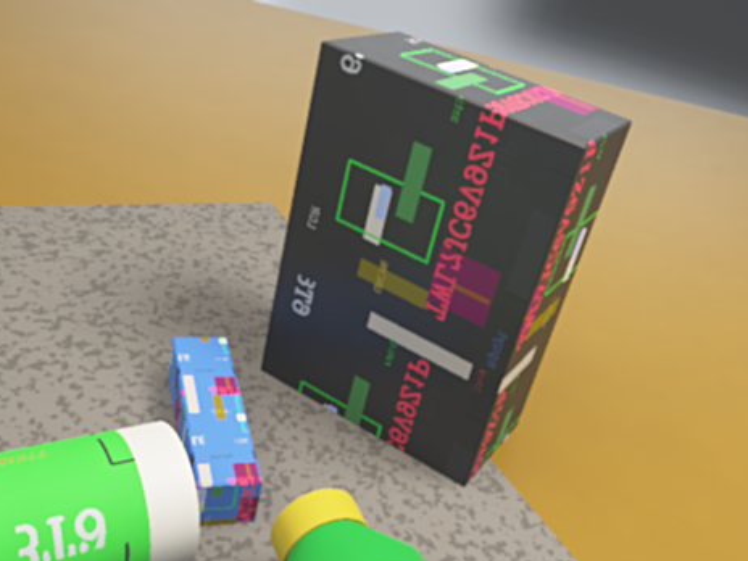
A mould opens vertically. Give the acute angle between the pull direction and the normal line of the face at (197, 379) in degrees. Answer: 0
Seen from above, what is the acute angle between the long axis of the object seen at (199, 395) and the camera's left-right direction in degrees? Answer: 73
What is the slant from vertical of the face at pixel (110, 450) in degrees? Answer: 87
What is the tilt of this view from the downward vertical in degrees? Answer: 62
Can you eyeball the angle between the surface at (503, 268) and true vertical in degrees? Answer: 0
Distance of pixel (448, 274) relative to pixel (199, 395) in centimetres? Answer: 10.9
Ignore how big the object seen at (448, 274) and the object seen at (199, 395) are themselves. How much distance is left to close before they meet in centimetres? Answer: 1.9
